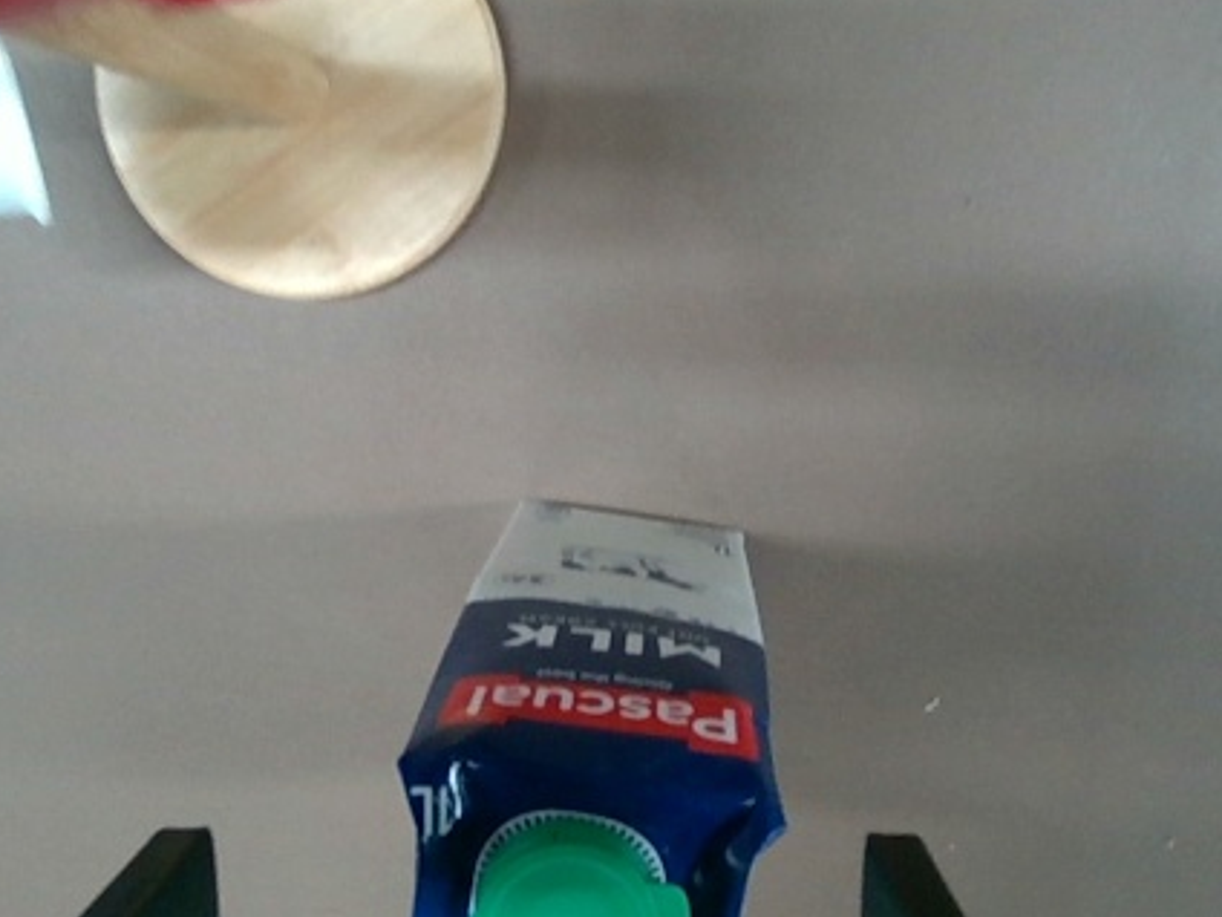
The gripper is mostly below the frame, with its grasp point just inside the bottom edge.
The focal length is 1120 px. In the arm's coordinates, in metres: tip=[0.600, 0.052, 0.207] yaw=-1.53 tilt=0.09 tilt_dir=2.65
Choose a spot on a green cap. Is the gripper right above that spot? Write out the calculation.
Green cap: at (577, 915)
Where the gripper would land: (548, 852)
Error right in the picture ≈ 0.005 m
Error up in the picture ≈ -0.010 m
Picture right, in the arm's axes = (cos(yaw), sin(yaw)) = (cos(-1.53), sin(-1.53)) = (0.041, -0.999)
Picture up, in the arm's axes = (-sin(yaw), cos(yaw)) = (0.999, 0.041)
Move = error right × picture right + error up × picture up = 0.005 × (0.041, -0.999) + (-0.010) × (0.999, 0.041) = (-0.010, -0.005) m
Target = tip + move = (0.600, 0.052) + (-0.010, -0.005) = (0.590, 0.047) m
Distance to move = √((-0.010)² + (-0.005)²) = 0.011 m
Lined up (within 0.02 m)? 0.011 < 0.02, so yes
